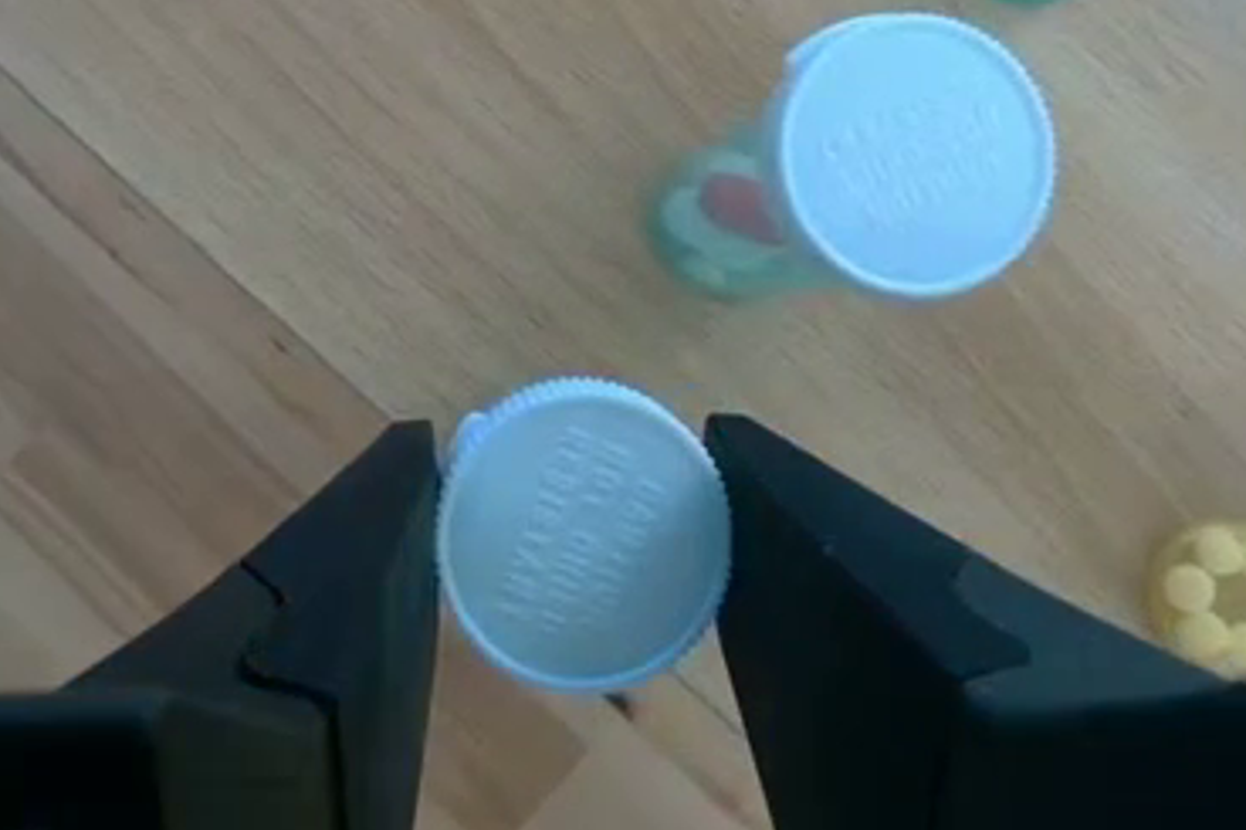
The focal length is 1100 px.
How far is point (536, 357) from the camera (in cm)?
15.9
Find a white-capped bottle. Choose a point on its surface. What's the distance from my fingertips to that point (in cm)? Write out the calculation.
Where the fingertips would meet: at (585, 463), depth ~ 10.9 cm
White-capped bottle: at (584, 536), depth ~ 9.5 cm
Ahead = object depth - fingertip depth = 9.5 - 10.9 = -1.4 cm
Right of the fingertips ~ -0.1 cm
Down from the fingertips ~ 0.4 cm
Straight-line distance = sqrt(ahead**2 + right**2 + down**2) = sqrt((-1.4)**2 + (-0.1)**2 + 0.4**2) = 1.5 cm
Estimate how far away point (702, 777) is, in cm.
30.4
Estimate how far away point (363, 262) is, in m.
0.157
